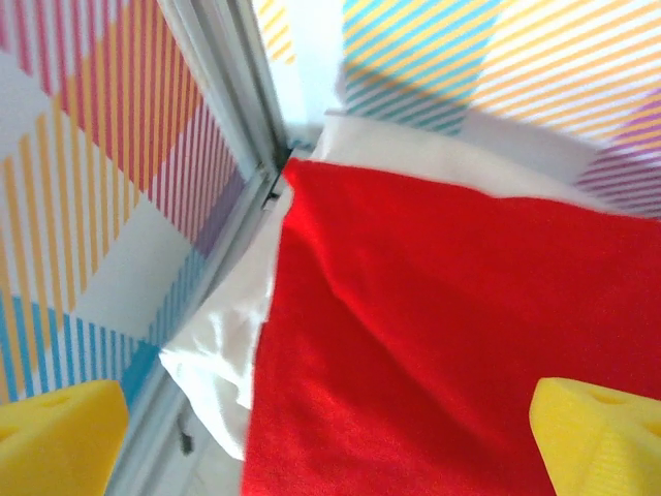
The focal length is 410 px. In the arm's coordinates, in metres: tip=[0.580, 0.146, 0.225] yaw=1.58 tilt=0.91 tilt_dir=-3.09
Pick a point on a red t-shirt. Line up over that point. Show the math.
Red t-shirt: at (444, 311)
Going straight down, the gripper lands at: (341, 428)
Gap right in the picture ~ 0.059 m
Gap up in the picture ~ 0.057 m
Picture right, in the arm's axes = (cos(yaw), sin(yaw)) = (cos(1.58), sin(1.58)) = (-0.009, 1.000)
Picture up, in the arm's axes = (-sin(yaw), cos(yaw)) = (-1.000, -0.009)
Move = gap right * picture right + gap up * picture up = 0.059 * (-0.009, 1.000) + 0.057 * (-1.000, -0.009) = (-0.058, 0.058) m
Goal = tip + move = (0.580, 0.146) + (-0.058, 0.058) = (0.522, 0.204) m
Distance to move = sqrt((-0.058)**2 + 0.058**2) = 0.082 m
Lined up before the move (within 0.02 m)? 0.082 >= 0.02, so no
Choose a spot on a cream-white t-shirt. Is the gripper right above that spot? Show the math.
Cream-white t-shirt: at (221, 351)
Going straight down, the gripper lands at: (341, 428)
Gap right in the picture ~ -0.074 m
Gap up in the picture ~ 0.045 m
Picture right, in the arm's axes = (cos(yaw), sin(yaw)) = (cos(1.58), sin(1.58)) = (-0.009, 1.000)
Picture up, in the arm's axes = (-sin(yaw), cos(yaw)) = (-1.000, -0.009)
Move = gap right * picture right + gap up * picture up = -0.074 * (-0.009, 1.000) + 0.045 * (-1.000, -0.009) = (-0.044, -0.074) m
Goal = tip + move = (0.580, 0.146) + (-0.044, -0.074) = (0.536, 0.072) m
Distance to move = sqrt((-0.044)**2 + (-0.074)**2) = 0.086 m
Lined up (within 0.02 m)? 0.086 >= 0.02, so no
